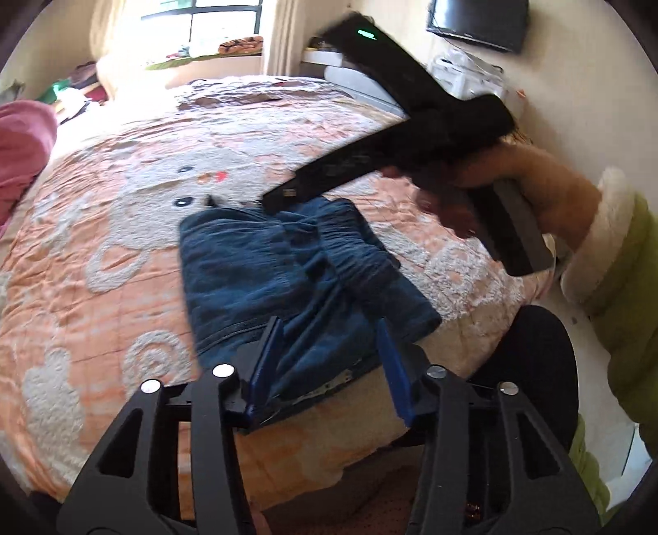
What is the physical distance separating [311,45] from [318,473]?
3.318 metres

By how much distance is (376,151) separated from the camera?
11.4cm

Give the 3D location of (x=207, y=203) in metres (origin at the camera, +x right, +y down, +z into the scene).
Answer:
(-0.159, -0.078, 0.299)

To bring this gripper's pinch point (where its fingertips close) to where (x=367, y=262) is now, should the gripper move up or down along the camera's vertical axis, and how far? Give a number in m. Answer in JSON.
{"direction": "up", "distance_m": 0.035}

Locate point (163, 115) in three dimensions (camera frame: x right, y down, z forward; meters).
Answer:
(-0.565, -0.501, 0.621)

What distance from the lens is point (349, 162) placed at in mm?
120

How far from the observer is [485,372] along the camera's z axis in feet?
0.723

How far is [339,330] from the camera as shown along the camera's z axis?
15.6 cm

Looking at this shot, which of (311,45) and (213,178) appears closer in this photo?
(213,178)

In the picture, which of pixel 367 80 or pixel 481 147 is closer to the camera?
pixel 481 147

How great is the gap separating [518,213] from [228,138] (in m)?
0.546

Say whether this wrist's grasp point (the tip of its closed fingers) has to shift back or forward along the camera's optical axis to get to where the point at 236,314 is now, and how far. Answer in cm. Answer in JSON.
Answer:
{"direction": "forward", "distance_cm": 2.5}

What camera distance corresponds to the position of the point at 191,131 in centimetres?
50.6

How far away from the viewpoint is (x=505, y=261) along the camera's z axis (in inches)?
5.60

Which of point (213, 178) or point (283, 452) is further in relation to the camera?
point (213, 178)

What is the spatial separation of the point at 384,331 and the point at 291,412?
9.7 centimetres

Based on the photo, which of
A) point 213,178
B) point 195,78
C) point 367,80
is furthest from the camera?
point 195,78

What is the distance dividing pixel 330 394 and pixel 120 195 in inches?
16.18

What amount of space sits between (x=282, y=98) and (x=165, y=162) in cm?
59.7

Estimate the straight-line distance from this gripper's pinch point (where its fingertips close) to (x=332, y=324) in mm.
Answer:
28

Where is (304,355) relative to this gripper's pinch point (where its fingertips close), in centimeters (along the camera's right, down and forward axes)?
(-1.4, 2.0, 1.1)

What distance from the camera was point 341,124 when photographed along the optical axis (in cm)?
60.3

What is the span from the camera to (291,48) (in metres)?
2.000

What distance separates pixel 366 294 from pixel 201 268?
0.402 feet

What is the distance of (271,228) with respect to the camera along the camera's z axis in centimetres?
20.4

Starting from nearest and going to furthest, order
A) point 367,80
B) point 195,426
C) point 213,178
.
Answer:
point 195,426 < point 213,178 < point 367,80

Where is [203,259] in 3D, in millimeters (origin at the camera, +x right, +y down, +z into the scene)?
(-95, -3, 176)
